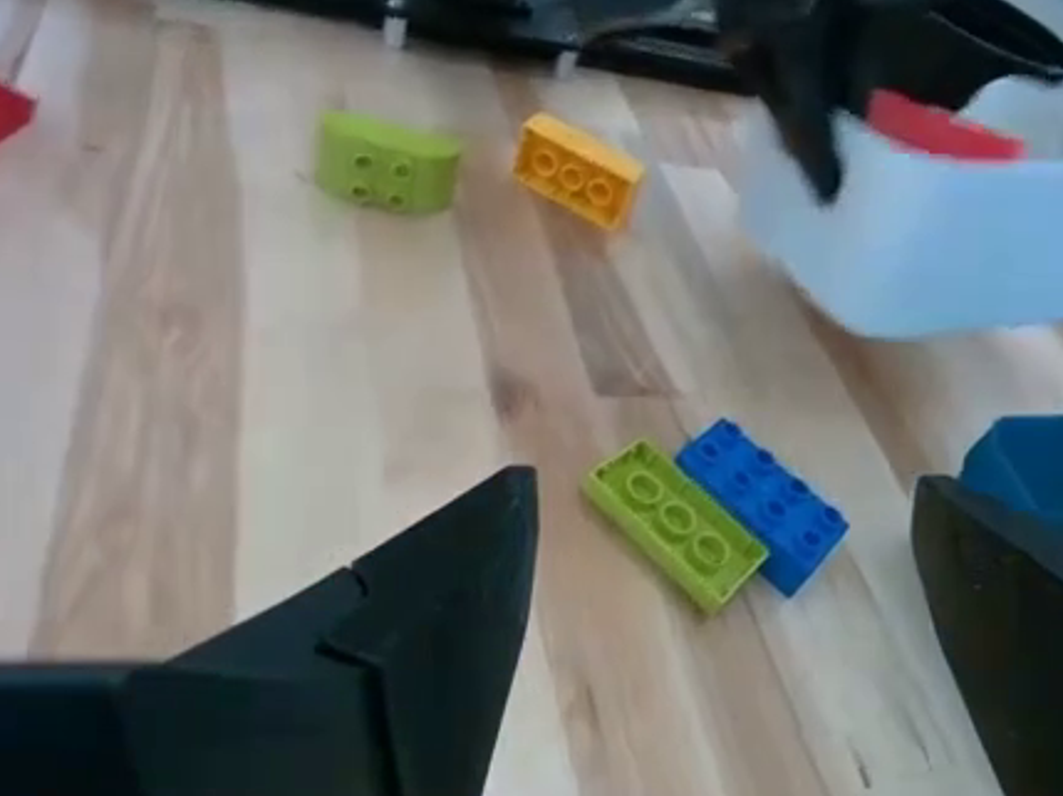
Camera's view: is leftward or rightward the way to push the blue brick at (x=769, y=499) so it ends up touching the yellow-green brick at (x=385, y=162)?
leftward
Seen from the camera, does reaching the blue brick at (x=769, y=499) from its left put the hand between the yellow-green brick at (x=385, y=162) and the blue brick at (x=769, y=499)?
yes
